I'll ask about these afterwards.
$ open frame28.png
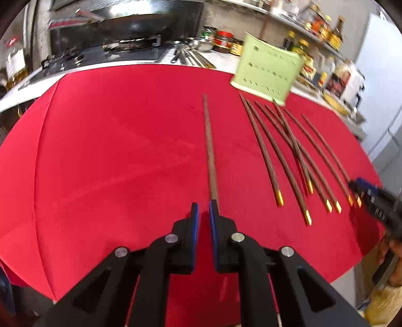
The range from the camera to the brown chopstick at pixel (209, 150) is 19 cm.
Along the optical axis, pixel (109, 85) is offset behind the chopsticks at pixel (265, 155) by 6 cm.
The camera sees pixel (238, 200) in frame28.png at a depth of 16 cm.
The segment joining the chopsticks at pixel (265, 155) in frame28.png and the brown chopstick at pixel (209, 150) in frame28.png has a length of 8 cm.
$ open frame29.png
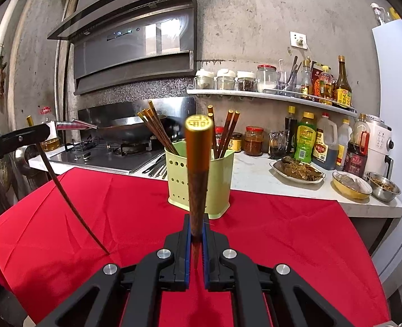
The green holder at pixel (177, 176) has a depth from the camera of 37 cm.
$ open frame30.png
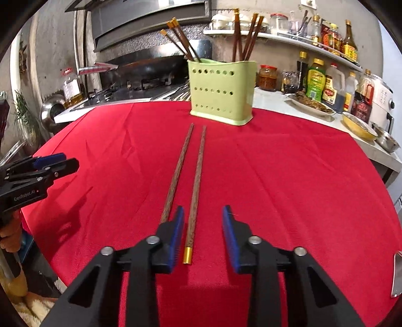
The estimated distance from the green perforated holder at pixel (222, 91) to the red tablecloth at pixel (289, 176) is 20 cm.
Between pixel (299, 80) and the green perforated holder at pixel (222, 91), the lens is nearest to the green perforated holder at pixel (222, 91).
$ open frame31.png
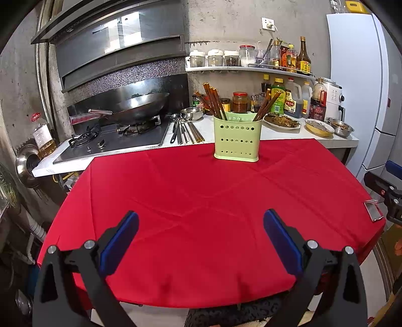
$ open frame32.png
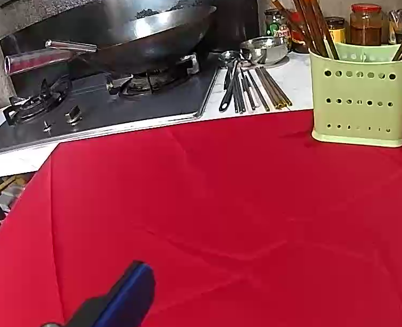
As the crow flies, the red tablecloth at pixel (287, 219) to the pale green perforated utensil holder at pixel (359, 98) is 20 cm.
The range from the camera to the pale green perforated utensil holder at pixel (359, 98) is 40 cm.
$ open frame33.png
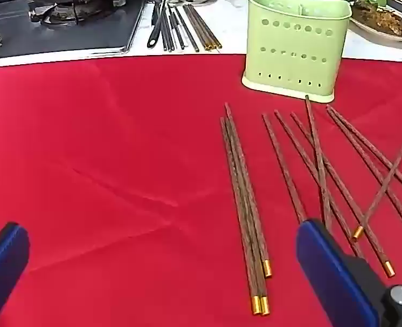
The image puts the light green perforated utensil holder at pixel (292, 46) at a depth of 42 cm.
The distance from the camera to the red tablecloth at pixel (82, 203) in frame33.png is 33 cm.
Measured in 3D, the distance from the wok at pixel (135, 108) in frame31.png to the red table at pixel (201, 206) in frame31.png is 48 cm.
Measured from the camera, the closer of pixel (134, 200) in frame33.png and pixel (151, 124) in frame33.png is pixel (134, 200) in frame33.png.
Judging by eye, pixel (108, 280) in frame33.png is 28 cm from the camera.
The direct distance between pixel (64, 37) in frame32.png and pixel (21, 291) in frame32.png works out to 89 cm.
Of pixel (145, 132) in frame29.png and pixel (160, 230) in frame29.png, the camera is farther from pixel (145, 132) in frame29.png.
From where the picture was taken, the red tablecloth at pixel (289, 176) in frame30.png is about 19 cm away.
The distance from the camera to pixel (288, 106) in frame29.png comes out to 73 cm.
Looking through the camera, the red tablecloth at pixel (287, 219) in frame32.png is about 35 cm away.
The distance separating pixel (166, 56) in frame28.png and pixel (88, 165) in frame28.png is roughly 47 cm.
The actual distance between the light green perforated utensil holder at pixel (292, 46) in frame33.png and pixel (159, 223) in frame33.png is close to 29 cm.
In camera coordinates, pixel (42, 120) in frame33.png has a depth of 43 cm.
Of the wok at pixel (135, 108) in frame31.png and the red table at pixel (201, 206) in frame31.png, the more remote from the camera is the wok.
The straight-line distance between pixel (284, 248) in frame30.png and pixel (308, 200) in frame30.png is 8 cm.
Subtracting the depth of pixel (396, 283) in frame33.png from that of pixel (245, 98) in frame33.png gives 19 cm.
